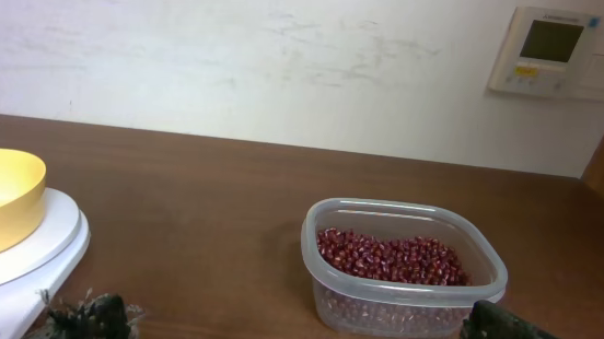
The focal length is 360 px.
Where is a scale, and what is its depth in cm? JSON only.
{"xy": [0, 282], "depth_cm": 25.8}
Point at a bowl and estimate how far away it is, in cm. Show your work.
Location: (370, 306)
Opposite edges: (306, 263), (506, 276)
Span in the image = sqrt((506 - 306)**2 + (276 - 263)**2) = 200 px
Actual span ~ 15.4 cm
Depth = focal length * actual span / span in the image = 360 * 15.4 / 200 = 27.7 cm
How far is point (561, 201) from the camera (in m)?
0.572
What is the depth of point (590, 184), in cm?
64.5
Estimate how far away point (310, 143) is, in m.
0.627
